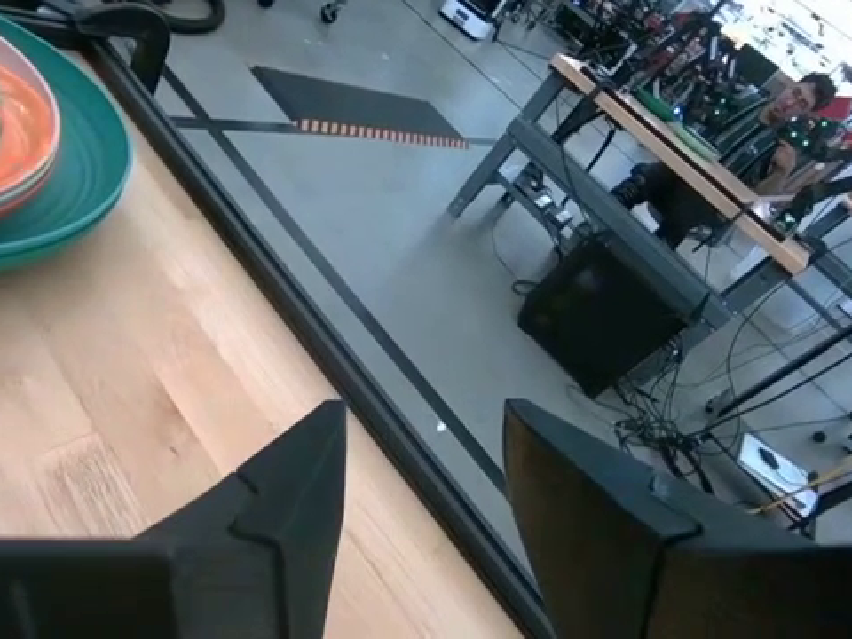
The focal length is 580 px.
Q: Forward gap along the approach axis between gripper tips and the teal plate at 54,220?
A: 24.0cm.
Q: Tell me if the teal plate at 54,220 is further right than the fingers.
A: No.
